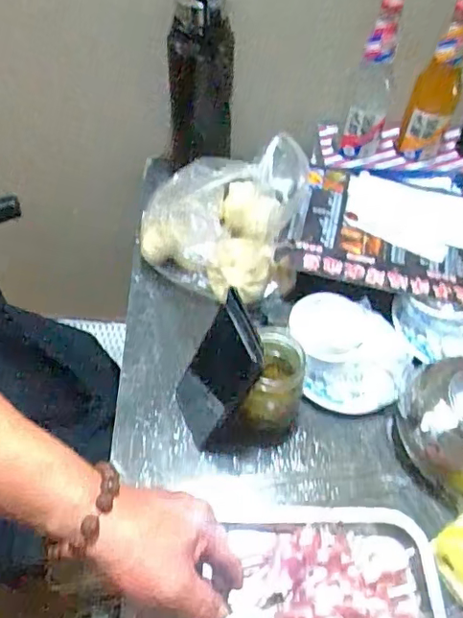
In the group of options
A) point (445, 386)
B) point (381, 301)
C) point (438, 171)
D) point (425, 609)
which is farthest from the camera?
point (438, 171)

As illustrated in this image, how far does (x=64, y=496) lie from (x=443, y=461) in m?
0.379

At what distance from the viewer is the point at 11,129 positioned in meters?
0.779

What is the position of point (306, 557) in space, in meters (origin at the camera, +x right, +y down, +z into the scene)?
(0.066, 0.219, 0.489)

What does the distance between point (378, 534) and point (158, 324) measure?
1.095 feet

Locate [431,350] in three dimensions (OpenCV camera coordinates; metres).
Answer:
(0.238, 0.049, 0.655)

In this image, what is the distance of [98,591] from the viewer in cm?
47.4

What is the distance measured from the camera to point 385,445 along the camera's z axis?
1.942 feet

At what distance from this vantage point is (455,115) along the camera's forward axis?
29.60 inches

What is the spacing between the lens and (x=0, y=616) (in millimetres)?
454

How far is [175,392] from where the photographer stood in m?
0.619

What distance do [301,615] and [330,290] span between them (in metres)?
0.344

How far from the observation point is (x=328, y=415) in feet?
2.000

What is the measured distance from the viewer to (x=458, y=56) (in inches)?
27.10

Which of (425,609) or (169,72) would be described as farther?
(169,72)

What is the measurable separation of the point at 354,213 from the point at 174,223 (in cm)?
22.8

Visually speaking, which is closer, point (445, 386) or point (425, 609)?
point (425, 609)

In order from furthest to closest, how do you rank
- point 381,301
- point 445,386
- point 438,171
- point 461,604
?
point 438,171 > point 381,301 > point 445,386 > point 461,604

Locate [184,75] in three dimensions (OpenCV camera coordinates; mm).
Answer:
(-60, -299, 693)

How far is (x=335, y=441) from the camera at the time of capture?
23.53 inches

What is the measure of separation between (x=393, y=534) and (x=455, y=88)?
1.843 feet

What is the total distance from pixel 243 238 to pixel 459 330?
0.275 metres

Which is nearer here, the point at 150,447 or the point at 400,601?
the point at 400,601
